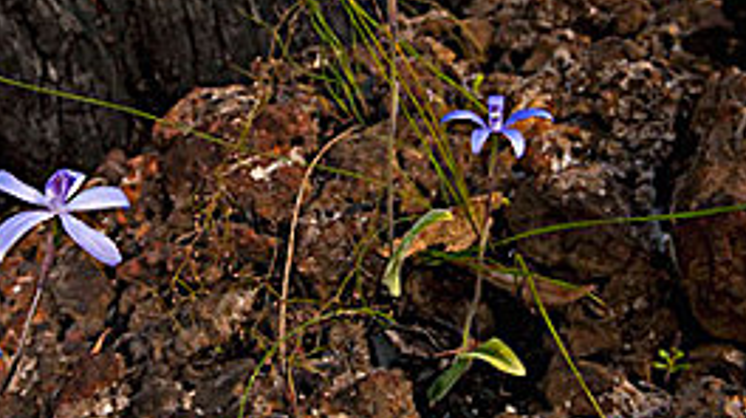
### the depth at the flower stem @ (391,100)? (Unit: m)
0.372 meters

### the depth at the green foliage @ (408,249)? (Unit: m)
0.348 meters

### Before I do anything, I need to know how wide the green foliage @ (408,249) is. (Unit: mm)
8 millimeters

